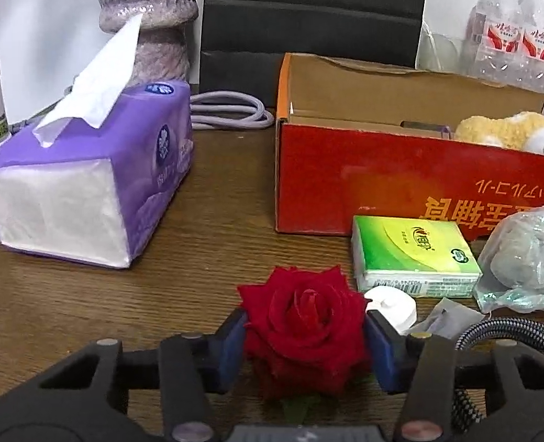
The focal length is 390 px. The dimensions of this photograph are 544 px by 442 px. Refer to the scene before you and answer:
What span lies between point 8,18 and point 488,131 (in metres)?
0.76

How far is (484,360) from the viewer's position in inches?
3.41

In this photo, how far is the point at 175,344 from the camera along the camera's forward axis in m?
0.10

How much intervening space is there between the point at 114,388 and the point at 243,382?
86 millimetres

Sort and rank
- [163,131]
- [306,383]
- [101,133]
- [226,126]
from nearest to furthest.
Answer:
[306,383] < [101,133] < [163,131] < [226,126]

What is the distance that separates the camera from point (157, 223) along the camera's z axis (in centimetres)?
24.6

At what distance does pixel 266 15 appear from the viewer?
40.6 cm

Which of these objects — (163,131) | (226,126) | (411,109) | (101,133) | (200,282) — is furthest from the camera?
(411,109)

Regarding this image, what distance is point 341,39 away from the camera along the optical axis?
414 millimetres

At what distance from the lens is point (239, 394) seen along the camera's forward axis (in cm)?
14.8

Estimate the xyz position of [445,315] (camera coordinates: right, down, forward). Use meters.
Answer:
(0.082, 0.045, 0.170)

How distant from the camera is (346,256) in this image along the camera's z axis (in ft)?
0.74

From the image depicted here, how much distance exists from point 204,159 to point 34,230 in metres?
0.16

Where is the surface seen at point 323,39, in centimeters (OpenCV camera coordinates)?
(5.6, -21.1, 41.6)

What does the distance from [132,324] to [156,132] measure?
0.365 feet

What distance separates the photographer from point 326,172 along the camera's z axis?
212 mm

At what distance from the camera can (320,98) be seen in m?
0.41

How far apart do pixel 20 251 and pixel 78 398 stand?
186 millimetres

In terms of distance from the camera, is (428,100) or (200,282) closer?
(200,282)

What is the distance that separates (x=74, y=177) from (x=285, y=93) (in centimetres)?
13.9

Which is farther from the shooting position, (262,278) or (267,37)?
(267,37)

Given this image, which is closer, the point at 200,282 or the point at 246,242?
the point at 200,282

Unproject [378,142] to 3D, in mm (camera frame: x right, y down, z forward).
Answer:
(56, -41, 198)
